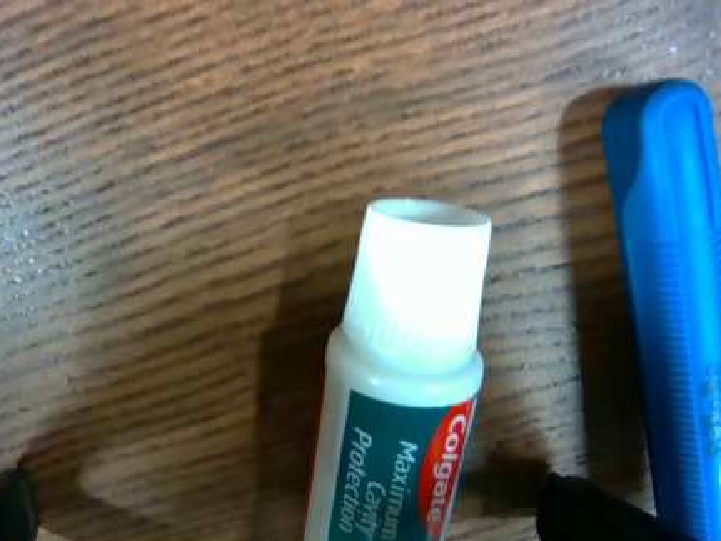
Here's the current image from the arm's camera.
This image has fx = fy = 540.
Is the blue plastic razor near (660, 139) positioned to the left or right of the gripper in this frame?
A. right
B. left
A
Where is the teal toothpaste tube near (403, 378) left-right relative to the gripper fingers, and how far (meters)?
Right 0.013 meters.
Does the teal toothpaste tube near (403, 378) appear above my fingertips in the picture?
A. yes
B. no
A
